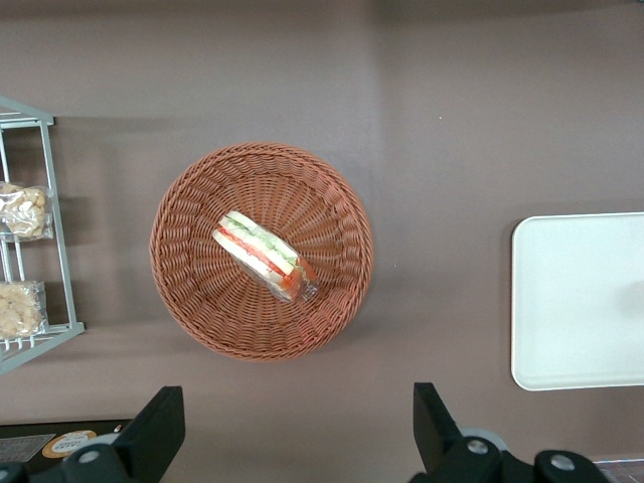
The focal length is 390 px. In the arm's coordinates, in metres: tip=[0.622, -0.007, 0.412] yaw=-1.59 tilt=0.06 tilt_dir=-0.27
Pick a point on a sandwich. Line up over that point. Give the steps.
Sandwich: pixel (263, 256)
Going straight down, the gripper lands at: (310, 255)
Gap right in the picture ~ -0.056 m
Gap up in the picture ~ 0.011 m
Picture right, in the arm's axes = (cos(yaw), sin(yaw)) = (cos(-1.59), sin(-1.59)) = (-0.019, -1.000)
Picture up, in the arm's axes = (-sin(yaw), cos(yaw)) = (1.000, -0.019)
Move = gap right * picture right + gap up * picture up = -0.056 * (-0.019, -1.000) + 0.011 * (1.000, -0.019) = (0.012, 0.056) m
New position = tip + move = (0.622, -0.007) + (0.012, 0.056) = (0.634, 0.049) m
Distance to move = sqrt(0.012**2 + 0.056**2) = 0.057 m
Lined up to begin with (within 0.02 m)? 0.057 >= 0.02, so no
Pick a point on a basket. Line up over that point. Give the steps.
Basket: pixel (196, 301)
Going straight down, the gripper lands at: (310, 255)
Gap right in the picture ~ -0.164 m
Gap up in the picture ~ -0.062 m
Picture right, in the arm's axes = (cos(yaw), sin(yaw)) = (cos(-1.59), sin(-1.59)) = (-0.019, -1.000)
Picture up, in the arm's axes = (-sin(yaw), cos(yaw)) = (1.000, -0.019)
Move = gap right * picture right + gap up * picture up = -0.164 * (-0.019, -1.000) + (-0.062) * (1.000, -0.019) = (-0.059, 0.165) m
New position = tip + move = (0.622, -0.007) + (-0.059, 0.165) = (0.563, 0.158) m
Distance to move = sqrt((-0.059)**2 + 0.165**2) = 0.175 m
Lined up to begin with (within 0.02 m)? 0.175 >= 0.02, so no
